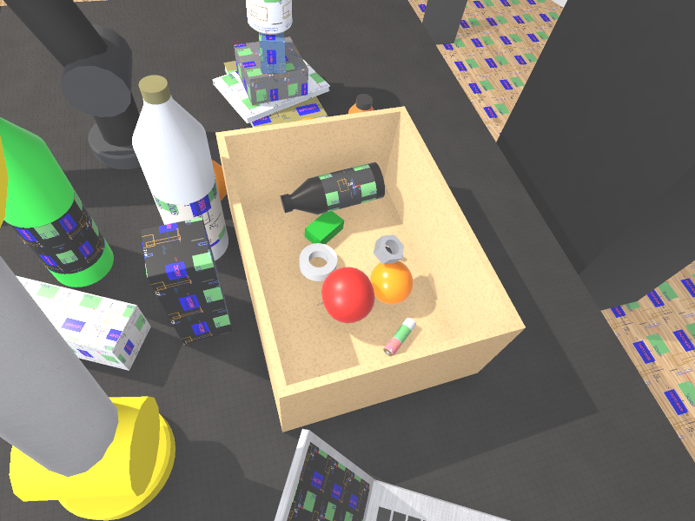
Weighing the box seen at (x=186, y=279) against the nut seen at (x=393, y=247) for camera distance, the nearer is the box.
Of pixel (x=281, y=110) and pixel (x=217, y=209), the one farther from the camera is pixel (x=281, y=110).
The picture puts the block seen at (x=324, y=227) at a depth of seven hundred seventy millimetres.
Pixel (x=148, y=471) is at a depth of five hundred seventeen millimetres.
